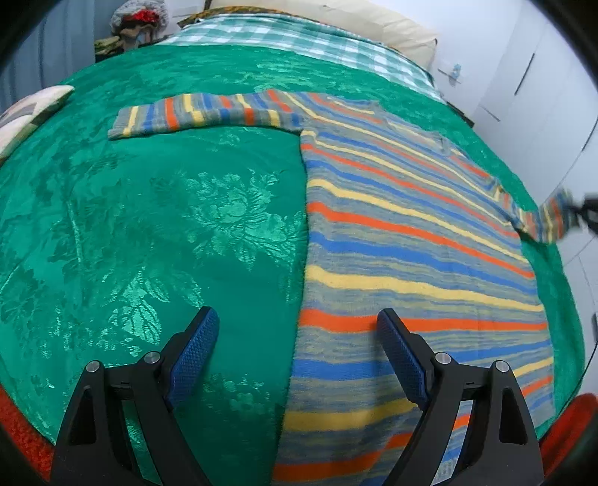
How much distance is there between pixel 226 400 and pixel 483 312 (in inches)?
8.17

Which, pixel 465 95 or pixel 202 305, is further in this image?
pixel 465 95

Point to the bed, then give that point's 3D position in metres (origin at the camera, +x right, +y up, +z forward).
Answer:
(168, 209), at (-0.091, 0.027, 0.146)

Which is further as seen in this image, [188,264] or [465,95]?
[465,95]

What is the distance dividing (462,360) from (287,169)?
212 millimetres

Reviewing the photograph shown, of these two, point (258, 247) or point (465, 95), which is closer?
point (258, 247)

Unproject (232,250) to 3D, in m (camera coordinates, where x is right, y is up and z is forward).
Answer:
(-0.040, -0.002, 0.139)

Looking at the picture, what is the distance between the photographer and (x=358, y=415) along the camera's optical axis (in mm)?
94

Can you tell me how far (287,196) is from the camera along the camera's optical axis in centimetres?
17.5

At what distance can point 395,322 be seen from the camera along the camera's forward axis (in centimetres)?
9.7

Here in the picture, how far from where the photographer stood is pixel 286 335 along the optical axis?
117 millimetres

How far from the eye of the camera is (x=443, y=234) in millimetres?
190

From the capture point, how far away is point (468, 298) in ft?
0.50

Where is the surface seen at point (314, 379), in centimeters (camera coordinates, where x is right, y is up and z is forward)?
(0.9, -6.6, 10.2)

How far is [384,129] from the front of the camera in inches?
12.25

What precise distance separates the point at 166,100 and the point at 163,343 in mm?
298

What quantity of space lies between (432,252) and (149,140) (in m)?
0.29

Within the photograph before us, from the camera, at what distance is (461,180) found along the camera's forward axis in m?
0.28
